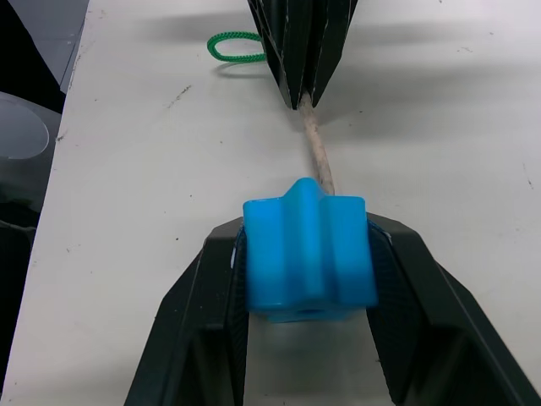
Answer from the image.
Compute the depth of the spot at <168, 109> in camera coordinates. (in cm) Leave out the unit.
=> 12.7
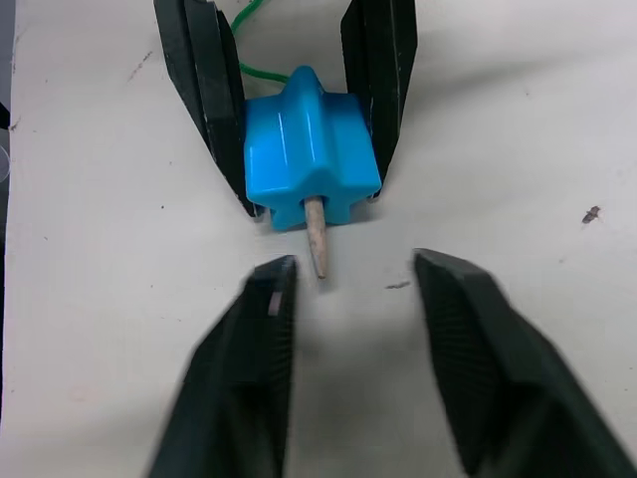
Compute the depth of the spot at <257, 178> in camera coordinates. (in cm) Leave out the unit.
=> 9.2
